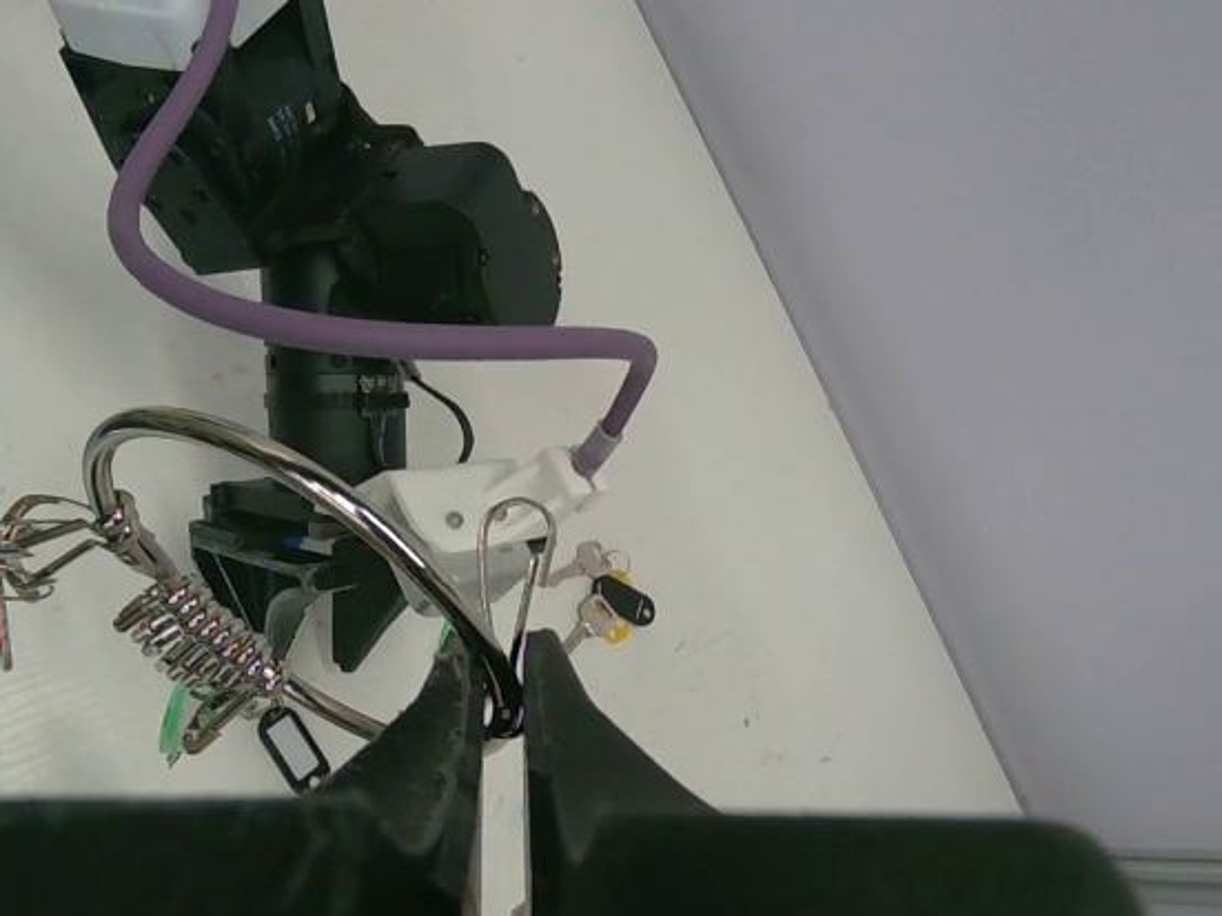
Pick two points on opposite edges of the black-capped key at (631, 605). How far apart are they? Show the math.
Actual size: about 4.5 cm
Edge pixels: (601, 574), (649, 623)
Size in the image = sqrt((649 - 601)^2 + (623 - 574)^2) = 69 px
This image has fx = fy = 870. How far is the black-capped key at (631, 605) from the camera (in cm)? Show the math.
Depth = focal length * actual size / size in the image = 870 * 4.5 / 69 = 56.7 cm
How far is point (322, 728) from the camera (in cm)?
44.1
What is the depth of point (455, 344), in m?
0.23
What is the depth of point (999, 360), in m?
0.67
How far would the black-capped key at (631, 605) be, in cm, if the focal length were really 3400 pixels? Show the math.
Depth = focal length * actual size / size in the image = 3400 * 4.5 / 69 = 221.7 cm
